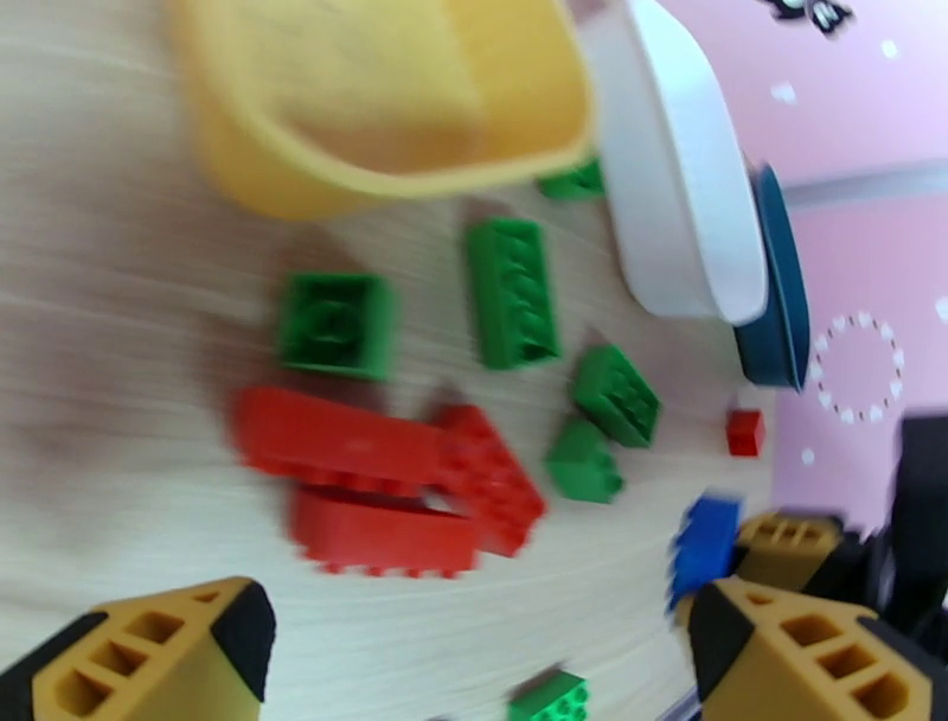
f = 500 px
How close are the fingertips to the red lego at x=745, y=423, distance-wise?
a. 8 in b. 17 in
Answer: b
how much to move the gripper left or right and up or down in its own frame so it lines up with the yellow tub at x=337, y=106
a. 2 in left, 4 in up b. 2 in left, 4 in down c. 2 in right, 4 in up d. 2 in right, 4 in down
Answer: a
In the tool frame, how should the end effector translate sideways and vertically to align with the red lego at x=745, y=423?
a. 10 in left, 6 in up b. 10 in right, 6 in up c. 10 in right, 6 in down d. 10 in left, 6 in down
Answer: c
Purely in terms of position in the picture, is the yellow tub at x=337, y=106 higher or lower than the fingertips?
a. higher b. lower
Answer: a
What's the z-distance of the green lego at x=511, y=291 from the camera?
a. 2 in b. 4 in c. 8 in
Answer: c
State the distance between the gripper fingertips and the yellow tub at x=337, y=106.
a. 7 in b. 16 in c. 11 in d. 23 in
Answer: a
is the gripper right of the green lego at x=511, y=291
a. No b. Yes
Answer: a
